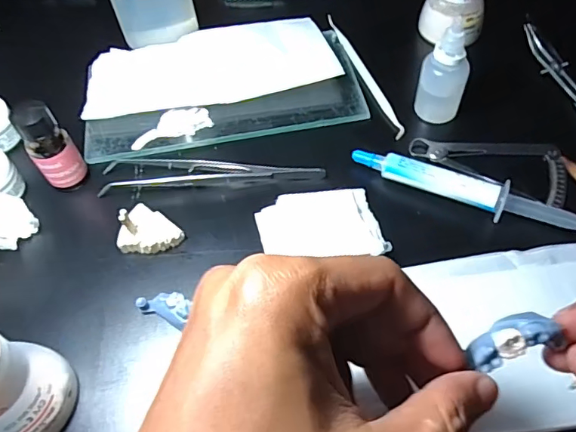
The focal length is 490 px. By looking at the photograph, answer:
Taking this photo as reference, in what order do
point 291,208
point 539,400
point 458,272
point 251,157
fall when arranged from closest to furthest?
point 539,400
point 458,272
point 291,208
point 251,157

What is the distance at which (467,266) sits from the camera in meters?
0.27

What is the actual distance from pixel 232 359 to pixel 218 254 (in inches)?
6.55

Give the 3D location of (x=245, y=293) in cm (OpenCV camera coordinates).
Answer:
(-1.2, 2.2, 14.0)

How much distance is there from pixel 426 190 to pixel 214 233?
0.14 metres

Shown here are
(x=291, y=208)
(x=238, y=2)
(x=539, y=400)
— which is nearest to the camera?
(x=539, y=400)

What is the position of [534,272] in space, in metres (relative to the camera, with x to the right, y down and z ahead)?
(0.138, 0.031, 0.264)

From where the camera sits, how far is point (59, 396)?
24.0 cm

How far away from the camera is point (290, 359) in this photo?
5.25 inches

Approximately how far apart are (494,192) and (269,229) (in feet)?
0.45

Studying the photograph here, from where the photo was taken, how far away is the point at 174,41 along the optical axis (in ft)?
1.28

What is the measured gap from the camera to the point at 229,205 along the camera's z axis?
31.3 centimetres

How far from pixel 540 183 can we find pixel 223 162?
210mm

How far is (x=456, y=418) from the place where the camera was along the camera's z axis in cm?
15.1

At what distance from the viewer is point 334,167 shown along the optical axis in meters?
0.32

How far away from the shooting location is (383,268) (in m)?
0.16

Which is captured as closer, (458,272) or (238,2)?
(458,272)

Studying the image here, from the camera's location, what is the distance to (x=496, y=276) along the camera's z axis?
26.7 cm

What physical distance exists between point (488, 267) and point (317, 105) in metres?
0.17

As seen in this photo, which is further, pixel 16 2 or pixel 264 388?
pixel 16 2

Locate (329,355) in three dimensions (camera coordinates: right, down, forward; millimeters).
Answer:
(12, 41, 142)

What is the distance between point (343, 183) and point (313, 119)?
0.201ft

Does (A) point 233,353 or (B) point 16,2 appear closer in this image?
(A) point 233,353
